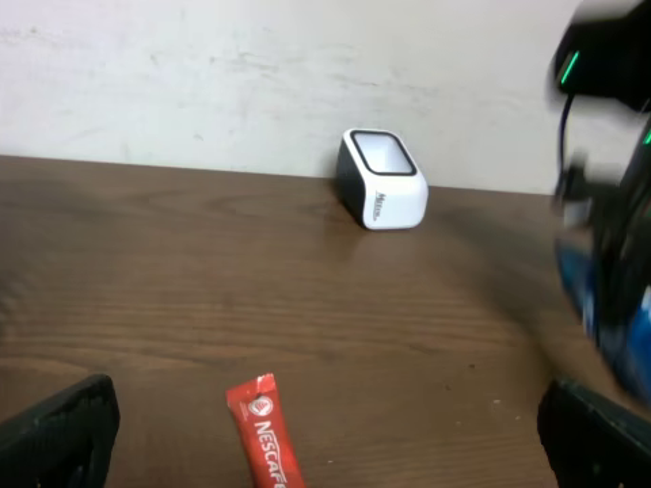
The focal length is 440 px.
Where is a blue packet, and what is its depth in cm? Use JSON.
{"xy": [648, 354], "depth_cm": 29.3}
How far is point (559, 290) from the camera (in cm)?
49.5
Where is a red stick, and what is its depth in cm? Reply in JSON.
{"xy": [266, 434], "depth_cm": 26.6}
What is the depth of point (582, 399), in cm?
8.1
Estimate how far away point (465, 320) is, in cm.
41.6
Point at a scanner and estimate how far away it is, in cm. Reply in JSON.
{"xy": [383, 179], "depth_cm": 51.2}
